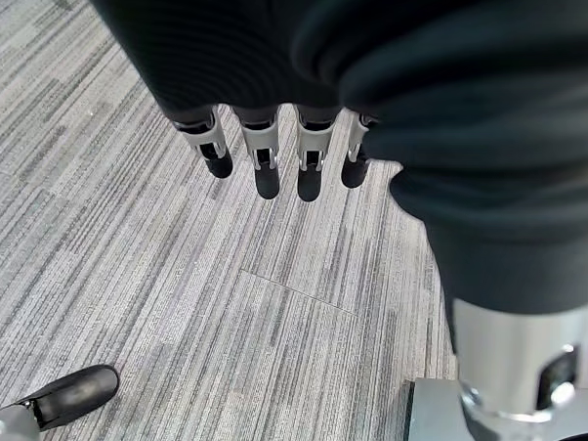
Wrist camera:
[INFO] the surface at (86, 114) distance to camera (millimeters): 625
[INFO] the surface at (556, 315) distance to camera (millimeters): 62
[INFO] the surface at (550, 302) distance to camera (millimeters): 62
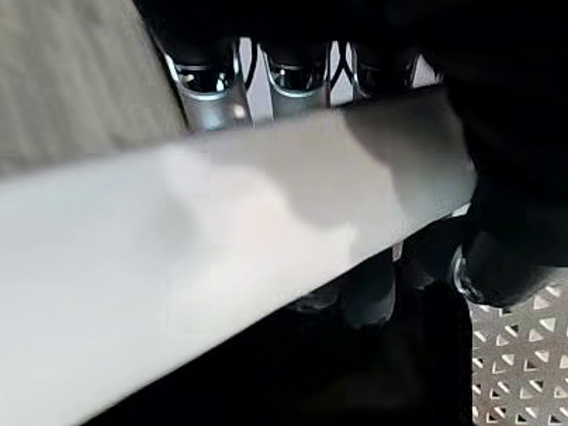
[INFO] the surface at (66, 47) distance to camera (millimeters): 1010
[INFO] the surface at (302, 231) distance to camera (millimeters): 80
[INFO] the surface at (378, 115) distance to camera (millimeters): 93
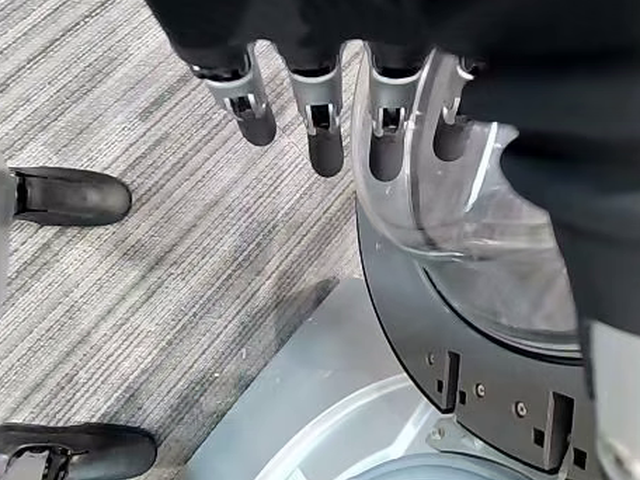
[INFO] the surface at (483, 230) distance to camera (millimeters): 290
[INFO] the surface at (608, 386) distance to camera (millimeters): 72
[INFO] the surface at (28, 369) distance to camera (millimeters): 580
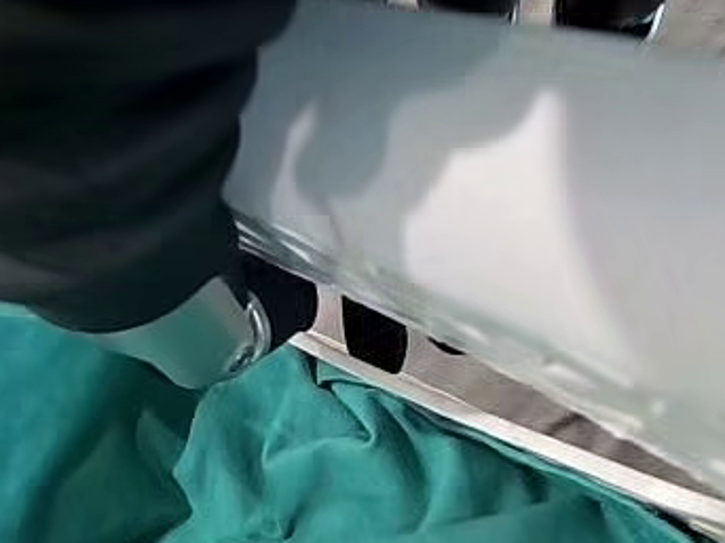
[INFO] the surface at (387, 227) distance to camera (millimeters): 69
[INFO] the surface at (474, 503) distance to camera (millimeters): 138
[INFO] the surface at (261, 290) distance to camera (millimeters): 90
